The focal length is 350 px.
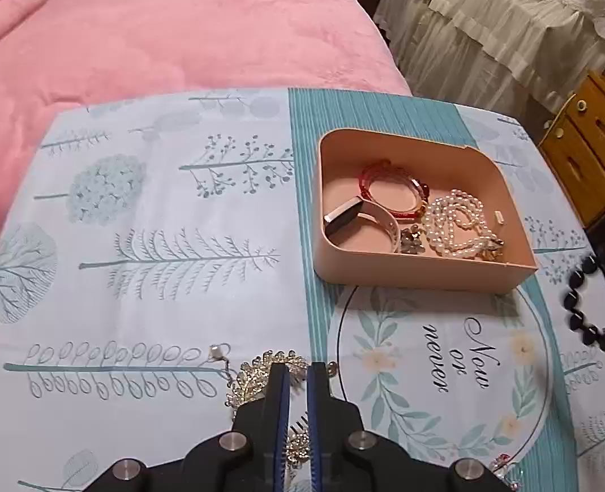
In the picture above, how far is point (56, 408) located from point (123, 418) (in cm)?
5.6

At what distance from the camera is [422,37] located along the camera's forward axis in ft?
4.50

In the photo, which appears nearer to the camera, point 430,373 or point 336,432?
point 336,432

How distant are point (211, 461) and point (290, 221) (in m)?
0.23

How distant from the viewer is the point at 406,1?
154.5 centimetres

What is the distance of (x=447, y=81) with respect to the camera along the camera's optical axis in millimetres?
1263

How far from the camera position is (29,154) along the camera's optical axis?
0.49m

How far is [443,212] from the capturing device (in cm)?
30.7

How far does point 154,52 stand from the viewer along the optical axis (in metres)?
0.68

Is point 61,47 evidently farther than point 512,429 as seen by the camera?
Yes

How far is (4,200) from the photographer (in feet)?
1.44

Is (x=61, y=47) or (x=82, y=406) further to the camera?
(x=61, y=47)

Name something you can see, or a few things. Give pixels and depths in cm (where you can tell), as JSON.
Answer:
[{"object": "gold leaf hairpiece", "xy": [258, 377]}, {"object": "worktop", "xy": [149, 284], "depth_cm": 24.2}, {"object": "pale strap", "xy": [353, 216], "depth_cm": 28.3}, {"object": "pink tray", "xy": [427, 273], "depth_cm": 24.3}]

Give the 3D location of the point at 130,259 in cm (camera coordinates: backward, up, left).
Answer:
(-24.9, -0.8, 13.4)

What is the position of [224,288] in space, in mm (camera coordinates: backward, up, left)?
(-247, -30, 57)

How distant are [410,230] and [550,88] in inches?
40.97

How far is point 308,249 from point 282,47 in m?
0.64

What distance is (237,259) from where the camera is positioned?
0.26 metres
